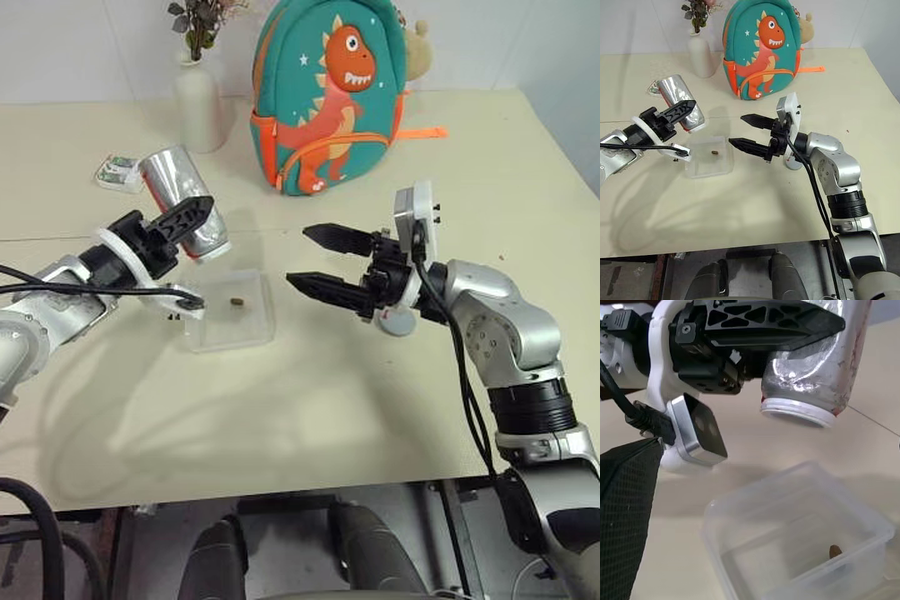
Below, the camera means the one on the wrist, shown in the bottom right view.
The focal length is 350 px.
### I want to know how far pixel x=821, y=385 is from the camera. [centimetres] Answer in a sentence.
In camera coordinates, pixel x=821, y=385 has a depth of 17.4 cm.

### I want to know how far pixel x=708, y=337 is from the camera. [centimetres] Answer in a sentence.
In camera coordinates, pixel x=708, y=337 has a depth of 19.3 cm.

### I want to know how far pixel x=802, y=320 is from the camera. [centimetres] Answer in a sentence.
In camera coordinates, pixel x=802, y=320 has a depth of 17.3 cm.

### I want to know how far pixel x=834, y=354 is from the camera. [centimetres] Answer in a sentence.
In camera coordinates, pixel x=834, y=354 has a depth of 17.3 cm.

